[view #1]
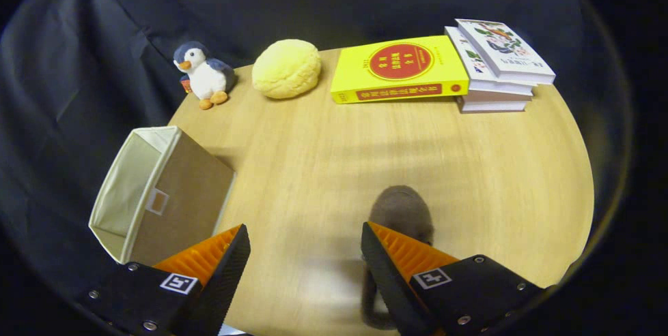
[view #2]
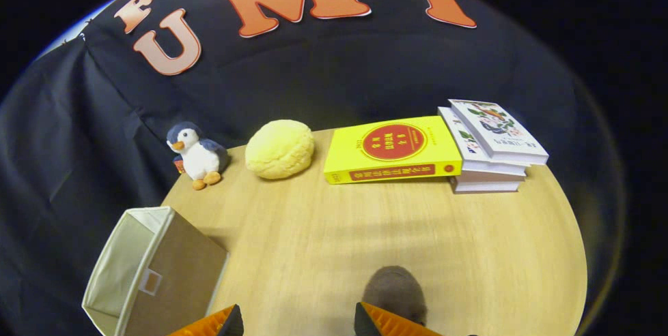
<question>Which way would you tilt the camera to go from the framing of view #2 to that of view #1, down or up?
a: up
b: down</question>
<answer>b</answer>
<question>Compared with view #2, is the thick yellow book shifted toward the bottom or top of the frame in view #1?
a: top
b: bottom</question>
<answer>a</answer>
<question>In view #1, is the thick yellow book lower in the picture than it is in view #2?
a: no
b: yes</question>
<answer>a</answer>
